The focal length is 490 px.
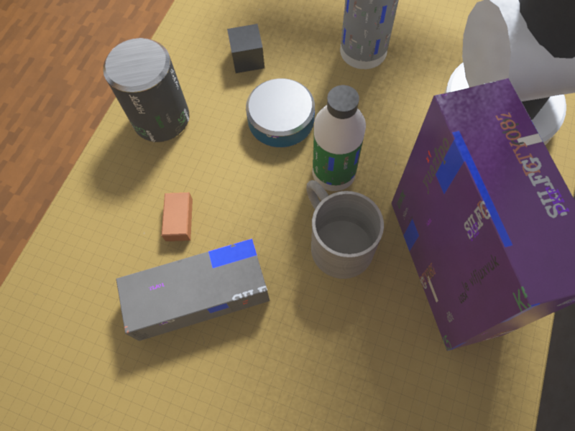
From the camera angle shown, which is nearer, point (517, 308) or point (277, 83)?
point (517, 308)

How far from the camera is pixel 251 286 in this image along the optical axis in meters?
0.50

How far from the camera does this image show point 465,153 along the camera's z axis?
0.37 meters

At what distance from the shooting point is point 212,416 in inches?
19.63

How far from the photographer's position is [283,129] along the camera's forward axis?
0.59 metres

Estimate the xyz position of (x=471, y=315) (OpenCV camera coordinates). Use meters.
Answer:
(0.160, 0.087, 0.428)

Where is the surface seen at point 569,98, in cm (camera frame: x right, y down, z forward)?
(36.3, -15.0, 63.6)

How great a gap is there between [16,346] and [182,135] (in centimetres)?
30.6

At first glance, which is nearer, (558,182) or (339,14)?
(558,182)

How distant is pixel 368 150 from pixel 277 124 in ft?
0.39

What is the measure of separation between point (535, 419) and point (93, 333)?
0.46 m

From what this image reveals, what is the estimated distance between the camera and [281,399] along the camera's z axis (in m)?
0.50

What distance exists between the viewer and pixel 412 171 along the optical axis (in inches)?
19.16

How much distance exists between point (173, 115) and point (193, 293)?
22.2cm

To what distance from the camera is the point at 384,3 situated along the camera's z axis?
0.56 metres

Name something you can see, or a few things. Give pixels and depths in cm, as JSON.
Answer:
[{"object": "cube", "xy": [246, 48], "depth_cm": 63.2}, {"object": "can", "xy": [280, 113], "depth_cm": 59.8}, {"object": "box", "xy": [486, 216], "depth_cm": 35.7}]

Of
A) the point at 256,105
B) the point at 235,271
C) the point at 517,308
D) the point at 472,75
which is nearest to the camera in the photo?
the point at 517,308

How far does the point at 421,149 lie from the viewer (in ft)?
1.47
